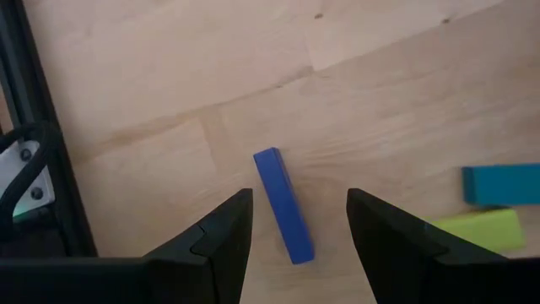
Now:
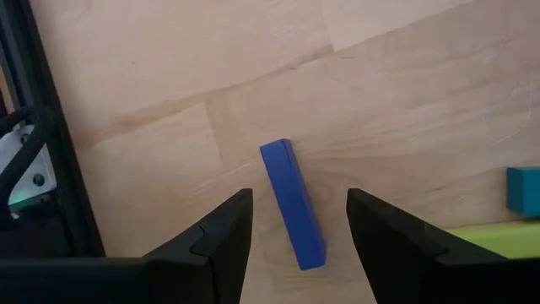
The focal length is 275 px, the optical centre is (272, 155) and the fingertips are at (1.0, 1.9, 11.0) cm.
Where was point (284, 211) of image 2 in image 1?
[277, 212]
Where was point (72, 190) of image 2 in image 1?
[70, 203]
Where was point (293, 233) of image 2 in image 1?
[285, 232]
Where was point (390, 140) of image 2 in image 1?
[366, 147]
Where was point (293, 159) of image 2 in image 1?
[282, 165]
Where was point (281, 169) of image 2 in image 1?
[273, 174]
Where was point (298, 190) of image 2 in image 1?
[289, 192]
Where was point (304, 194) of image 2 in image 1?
[293, 197]
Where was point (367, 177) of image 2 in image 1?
[348, 180]
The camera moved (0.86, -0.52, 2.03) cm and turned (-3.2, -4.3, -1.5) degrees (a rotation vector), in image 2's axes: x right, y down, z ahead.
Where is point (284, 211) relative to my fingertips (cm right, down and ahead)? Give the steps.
Same point in image 1: (277, 212)
Lens distortion: small
Without the rotation = (277, 212) rotated by (3.2, 4.3, 1.5) degrees = (296, 197)
Parallax in y = 197 − 211 = -14 px
Pixels from centre = 197 − 155 = 42 px
Depth = (focal length × move down − pixels from centre × move ahead) ÷ parallax = (275 × (-0.52) − 42 × 2.03) ÷ (-14) = (-143 − 85.26) ÷ (-14) = -228.26 ÷ (-14) = 16.3 cm
Right of the camera = (x − centre x) × depth ÷ focal length = (284 − 272) × 16.3 ÷ 275 = 0.7 cm
Down from the camera = (y − centre y) × depth ÷ focal length = (211 − 155) × 16.3 ÷ 275 = 3.3 cm
From the fingertips = (right, down, depth) − fingertips = (0.7, 3.3, 16.3) − (1.0, 1.9, 11.0) = (-0.3, 1.4, 5.3) cm
Between the fingers? no
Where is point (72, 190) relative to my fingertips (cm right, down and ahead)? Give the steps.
Same point in image 1: (70, 203)
Lens distortion: small
Without the rotation = (70, 203) rotated by (3.2, 4.3, 1.5) degrees = (101, 181)
Parallax in x = 101 − 72 = 29 px
Pixels from centre = 101 − 272 = -171 px
Depth = (focal length × move right − pixels from centre × move ahead) ÷ parallax = (275 × 0.86 − (-171) × 2.03) ÷ 29 = (236.5 − (-347.13)) ÷ 29 = 583.63 ÷ 29 = 20.1 cm
Right of the camera ≈ -14.8 cm
Down from the camera ≈ 2.6 cm
From the fingertips = (right, down, depth) − fingertips = (-14.8, 2.6, 20.1) − (1.0, 1.9, 11.0) = (-15.8, 0.7, 9.1) cm
Between the fingers? no
